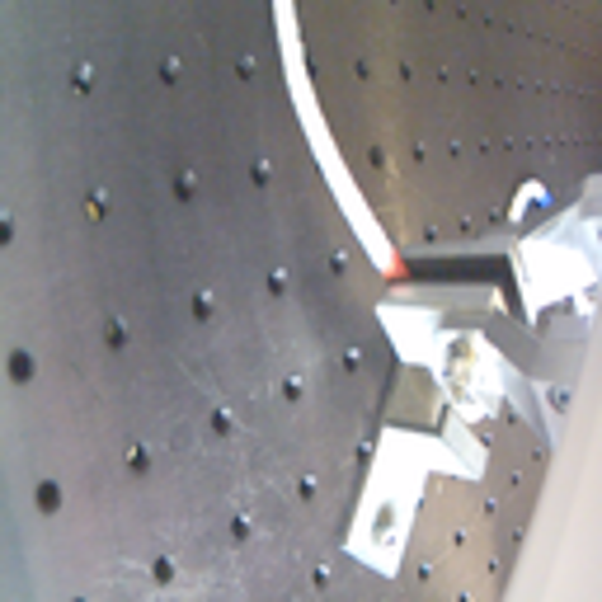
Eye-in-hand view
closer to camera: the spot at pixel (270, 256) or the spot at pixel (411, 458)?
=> the spot at pixel (270, 256)
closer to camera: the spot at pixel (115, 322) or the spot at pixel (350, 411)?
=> the spot at pixel (115, 322)
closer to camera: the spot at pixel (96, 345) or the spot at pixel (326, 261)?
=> the spot at pixel (96, 345)
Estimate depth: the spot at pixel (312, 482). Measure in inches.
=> 5.9 inches
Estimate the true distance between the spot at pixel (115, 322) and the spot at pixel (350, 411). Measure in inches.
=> 3.1 inches
